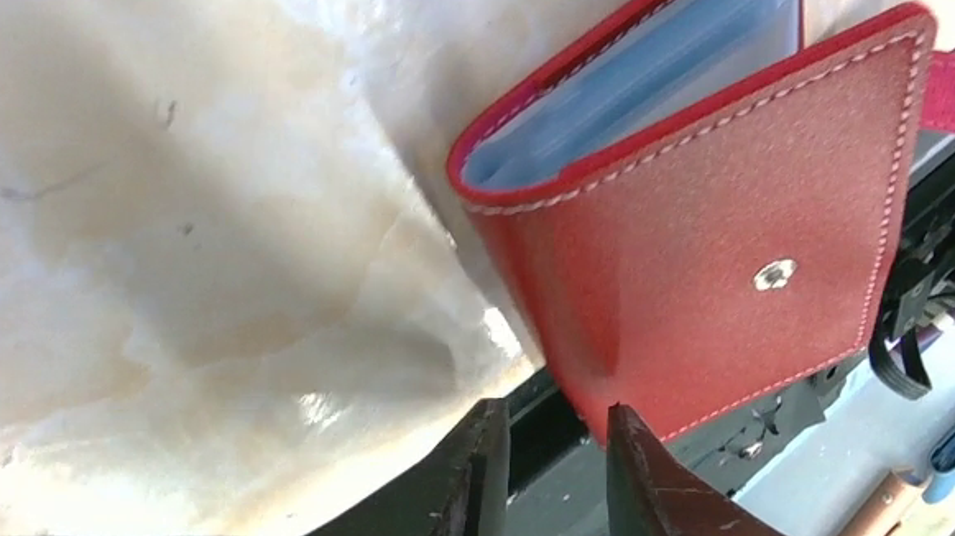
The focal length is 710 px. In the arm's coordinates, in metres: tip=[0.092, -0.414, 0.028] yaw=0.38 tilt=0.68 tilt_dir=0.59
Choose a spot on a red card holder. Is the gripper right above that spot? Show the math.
Red card holder: pixel (692, 257)
Going straight down, the gripper lands at: (506, 377)
Error right in the image ~ 0.023 m
Error up in the image ~ 0.038 m
Image right, in the arm's axes = (cos(yaw), sin(yaw)) = (cos(0.38), sin(0.38)) = (0.929, 0.371)
Image up, in the arm's axes = (-sin(yaw), cos(yaw)) = (-0.371, 0.929)
Move = error right * image right + error up * image up = 0.023 * (0.929, 0.371) + 0.038 * (-0.371, 0.929) = (0.007, 0.044) m
Target = tip + move = (0.092, -0.414) + (0.007, 0.044) = (0.099, -0.370) m
Length of the move = sqrt(0.007**2 + 0.044**2) = 0.045 m
Lined up (within 0.02 m)? 0.045 >= 0.02, so no
